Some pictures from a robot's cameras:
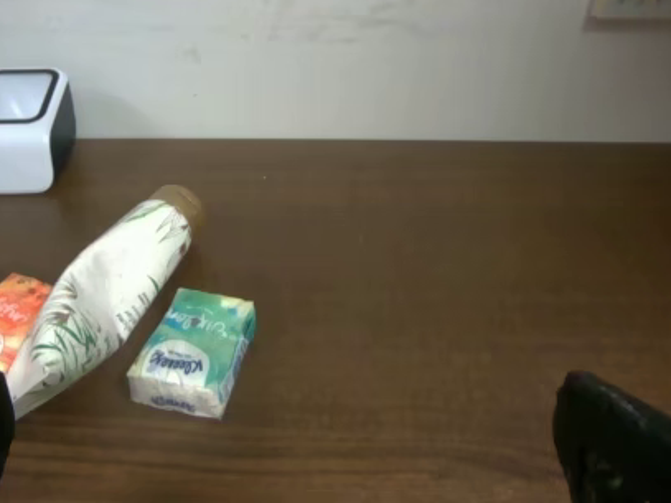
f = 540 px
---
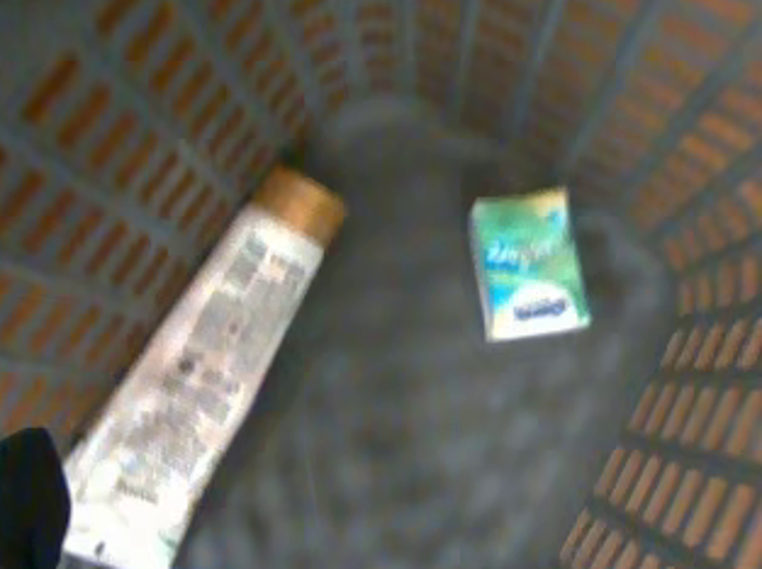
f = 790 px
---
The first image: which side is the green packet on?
Left.
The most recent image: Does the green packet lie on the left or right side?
Right.
